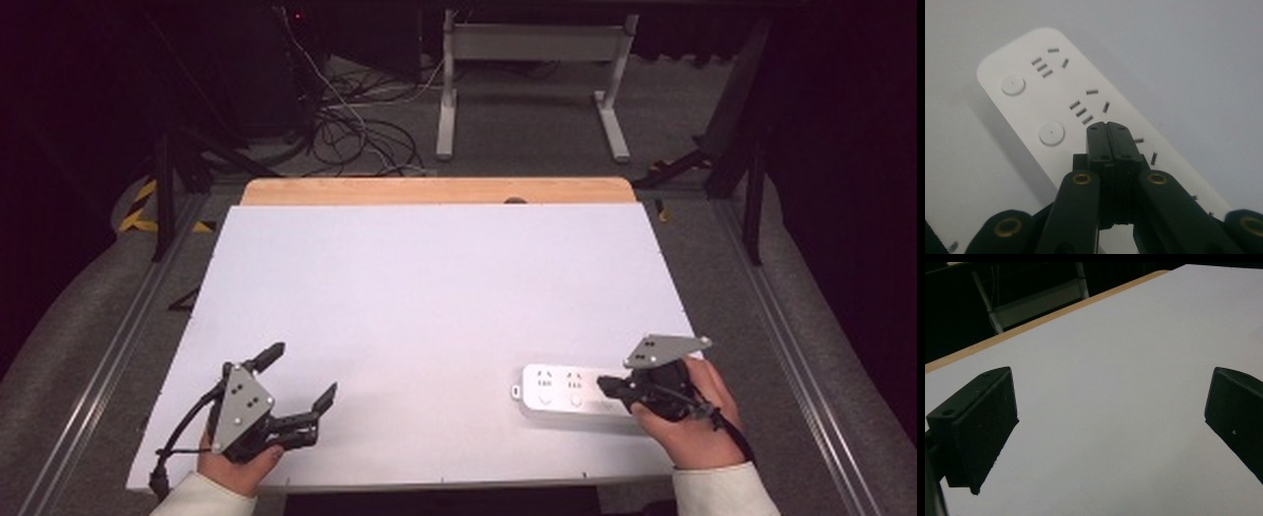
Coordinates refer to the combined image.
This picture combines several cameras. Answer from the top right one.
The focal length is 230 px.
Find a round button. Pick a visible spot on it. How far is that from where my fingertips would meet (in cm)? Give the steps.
Where the fingertips would meet: pixel (1098, 144), depth ≈ 11.2 cm
Round button: pixel (1051, 132), depth ≈ 13.5 cm
Forward = object depth − fingertip depth = 13.5 − 11.2 = 2.3 cm
Right of the fingertips ≈ -2.6 cm
Down from the fingertips ≈ -0.5 cm
Distance = √(forward² + right² + down²) = √(2.3² + (-2.6)² + (-0.5)²) = 3.5 cm
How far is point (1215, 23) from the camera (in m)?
0.208
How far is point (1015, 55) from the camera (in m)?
0.155
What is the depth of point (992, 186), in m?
0.154
